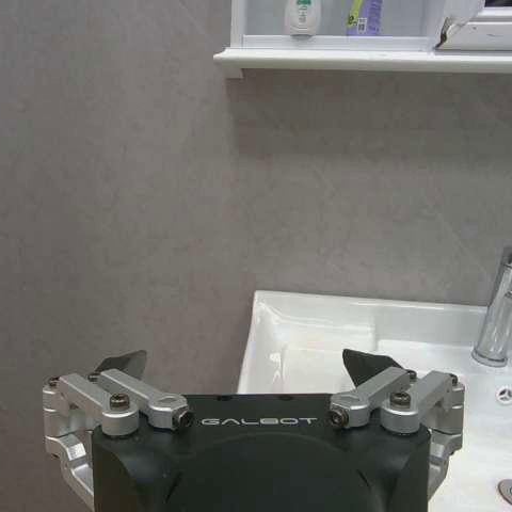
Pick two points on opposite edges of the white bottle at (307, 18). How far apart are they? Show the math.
True span ≈ 4.8 cm
Opposite edges: (285, 18), (320, 18)
Apparent span = 320 − 285 = 35 px
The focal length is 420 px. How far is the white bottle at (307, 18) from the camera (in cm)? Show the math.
Distance from the camera = focal length × true span ÷ apparent span = 420 × 4.8 ÷ 35 = 57.6 cm
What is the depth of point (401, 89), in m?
0.65
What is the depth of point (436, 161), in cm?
67.3
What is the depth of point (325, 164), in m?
0.70
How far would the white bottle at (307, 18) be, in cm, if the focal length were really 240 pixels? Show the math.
Distance from the camera = focal length × true span ÷ apparent span = 240 × 4.8 ÷ 35 = 32.9 cm
